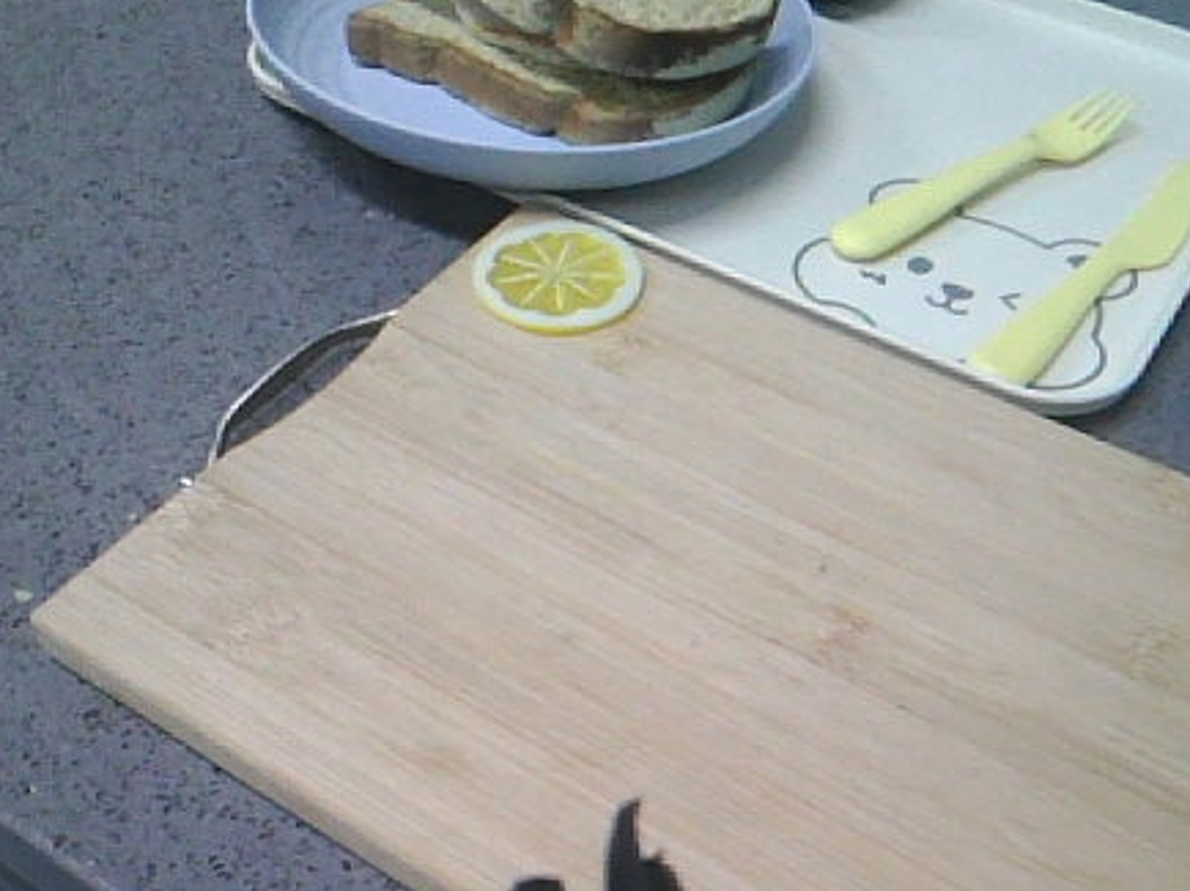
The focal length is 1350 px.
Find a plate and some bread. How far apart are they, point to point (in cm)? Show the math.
Plate: pixel (401, 119), depth ≈ 52.8 cm
Bread: pixel (632, 28), depth ≈ 47.3 cm
Difference in the image plane ≈ 8.8 cm
Depth difference = 52.8 − 47.3 = 5.5 cm
Distance = √(difference in the image plane² + depth difference²) = √(8.8² + 5.5²) = 10.4 cm
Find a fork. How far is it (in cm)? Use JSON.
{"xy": [1070, 132], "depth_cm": 54.6}
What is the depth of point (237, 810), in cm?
34.9
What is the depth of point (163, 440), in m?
0.432
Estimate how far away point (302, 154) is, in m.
0.533
